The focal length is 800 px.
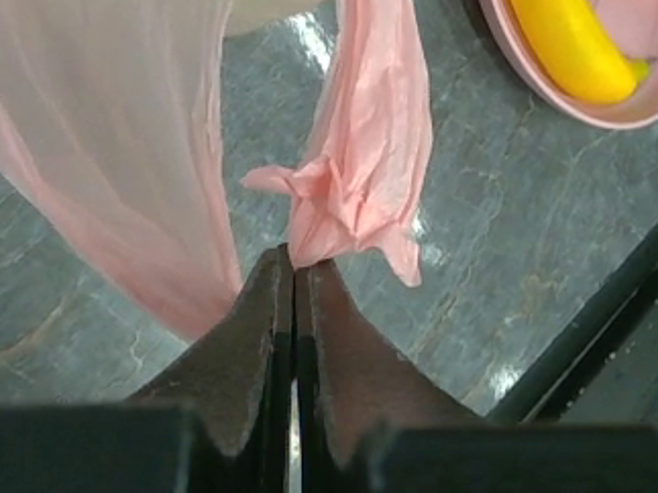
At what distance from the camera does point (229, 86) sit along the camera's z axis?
0.353 metres

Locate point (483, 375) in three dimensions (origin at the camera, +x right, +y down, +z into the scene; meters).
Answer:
(0.082, 0.068, 0.435)

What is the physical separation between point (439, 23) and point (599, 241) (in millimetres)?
169

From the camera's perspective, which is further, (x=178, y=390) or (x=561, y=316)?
(x=561, y=316)

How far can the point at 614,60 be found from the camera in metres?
0.438

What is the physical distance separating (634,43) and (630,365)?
0.198 metres

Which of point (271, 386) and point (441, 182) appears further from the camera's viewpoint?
point (441, 182)

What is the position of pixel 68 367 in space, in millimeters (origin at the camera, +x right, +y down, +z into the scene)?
(-103, 47, 317)

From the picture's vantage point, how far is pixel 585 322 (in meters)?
0.489

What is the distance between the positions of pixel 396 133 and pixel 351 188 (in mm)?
12

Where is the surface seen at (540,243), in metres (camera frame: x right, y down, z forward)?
(0.120, -0.002, 0.458)

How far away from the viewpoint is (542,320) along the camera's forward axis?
0.459 m

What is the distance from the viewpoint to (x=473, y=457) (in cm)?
3.3

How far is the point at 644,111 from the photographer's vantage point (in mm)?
473

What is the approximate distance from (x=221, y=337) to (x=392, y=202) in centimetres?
4.4

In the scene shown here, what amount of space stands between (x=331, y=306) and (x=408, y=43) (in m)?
0.049

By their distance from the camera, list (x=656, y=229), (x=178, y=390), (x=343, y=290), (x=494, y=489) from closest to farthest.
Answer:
(x=494, y=489), (x=178, y=390), (x=343, y=290), (x=656, y=229)

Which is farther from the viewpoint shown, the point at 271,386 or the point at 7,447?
the point at 271,386

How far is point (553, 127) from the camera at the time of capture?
1.522ft

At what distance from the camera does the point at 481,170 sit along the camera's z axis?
1.424ft

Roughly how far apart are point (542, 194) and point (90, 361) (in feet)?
0.879

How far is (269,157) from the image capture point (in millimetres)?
364

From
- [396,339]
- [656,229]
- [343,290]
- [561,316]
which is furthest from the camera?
[656,229]
